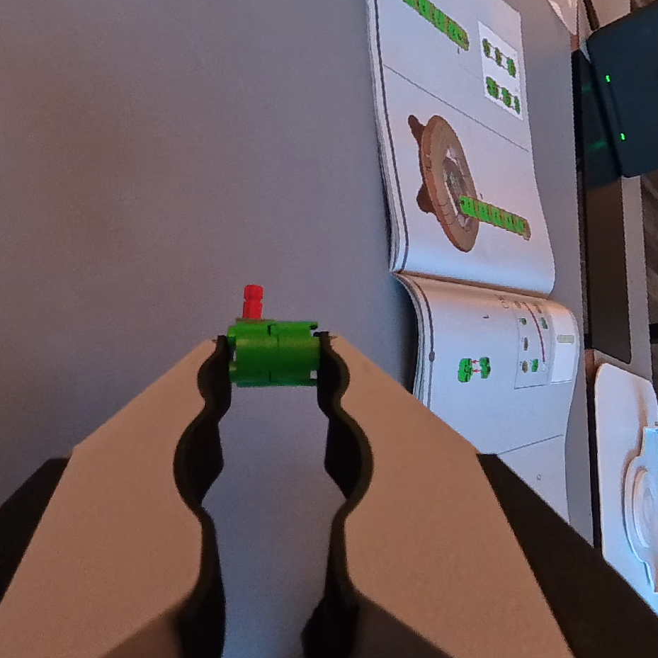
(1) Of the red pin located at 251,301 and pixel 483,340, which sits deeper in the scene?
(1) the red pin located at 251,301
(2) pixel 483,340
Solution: (2)
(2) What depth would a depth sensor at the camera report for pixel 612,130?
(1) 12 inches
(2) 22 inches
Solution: (2)
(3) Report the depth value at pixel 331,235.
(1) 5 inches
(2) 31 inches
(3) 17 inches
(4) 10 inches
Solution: (4)
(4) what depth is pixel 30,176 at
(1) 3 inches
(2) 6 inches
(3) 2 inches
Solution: (2)
